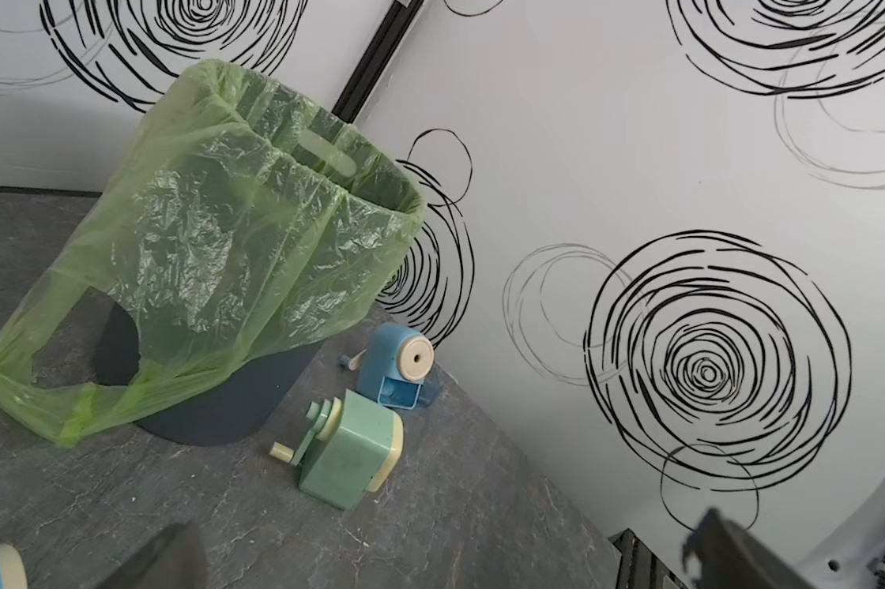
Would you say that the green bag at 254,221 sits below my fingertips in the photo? No.
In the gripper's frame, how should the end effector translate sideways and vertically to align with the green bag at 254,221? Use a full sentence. Aligning the claw with the green bag at 254,221 in the gripper frame takes 11.9 cm left and 4.8 cm down.
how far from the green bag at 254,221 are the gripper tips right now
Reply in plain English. Straight-line range from the fingertips to the green bag at 254,221: 26.9 cm.
